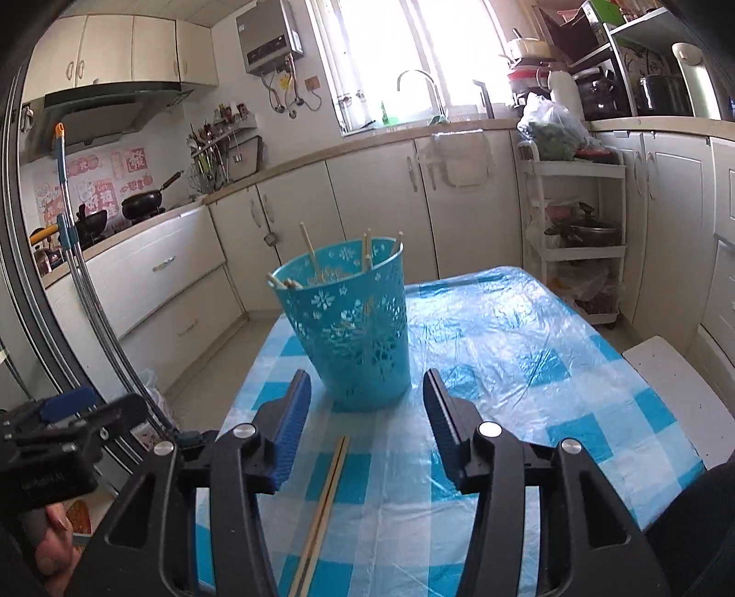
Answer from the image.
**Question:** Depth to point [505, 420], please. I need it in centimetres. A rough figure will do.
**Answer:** 23 cm

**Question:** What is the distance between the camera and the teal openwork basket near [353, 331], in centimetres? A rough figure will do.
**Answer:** 24 cm

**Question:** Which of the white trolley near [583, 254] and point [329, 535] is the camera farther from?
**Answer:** the white trolley near [583, 254]

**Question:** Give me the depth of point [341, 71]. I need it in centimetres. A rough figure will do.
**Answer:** 127 cm

